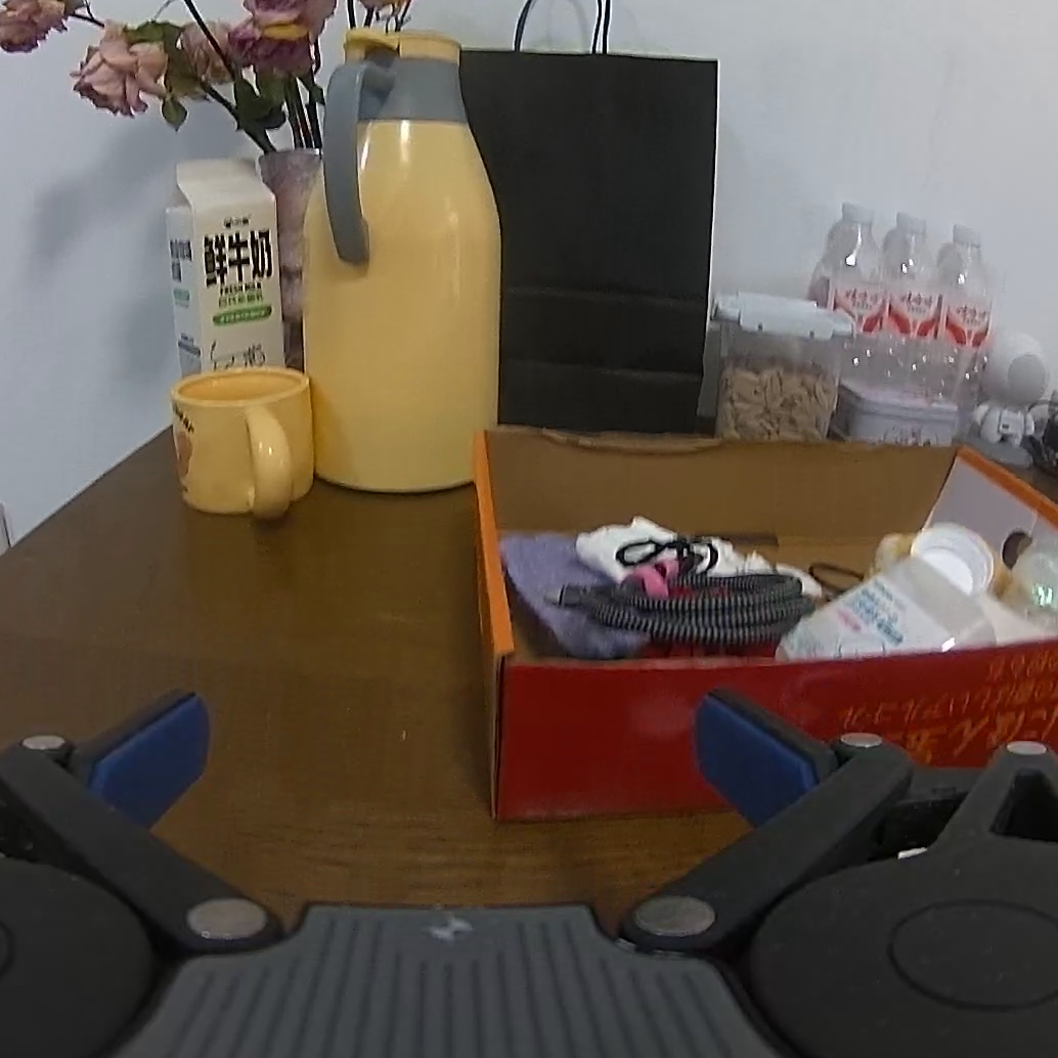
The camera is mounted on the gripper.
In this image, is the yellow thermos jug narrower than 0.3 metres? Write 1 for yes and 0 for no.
1
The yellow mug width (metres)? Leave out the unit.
0.092
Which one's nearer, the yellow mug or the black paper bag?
yellow mug
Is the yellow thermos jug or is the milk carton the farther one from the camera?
milk carton
